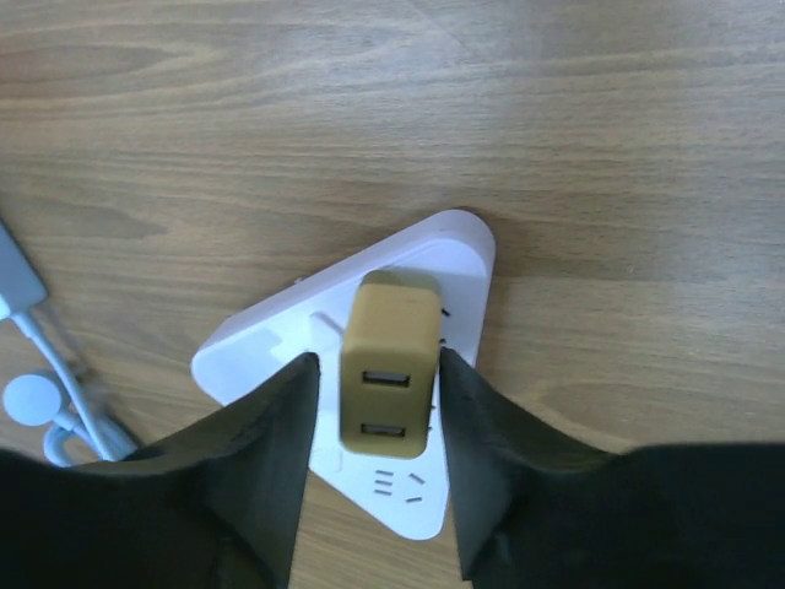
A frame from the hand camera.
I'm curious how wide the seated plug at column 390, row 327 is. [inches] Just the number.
1.0
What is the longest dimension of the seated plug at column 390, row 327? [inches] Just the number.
2.1
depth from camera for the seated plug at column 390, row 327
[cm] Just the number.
13.5
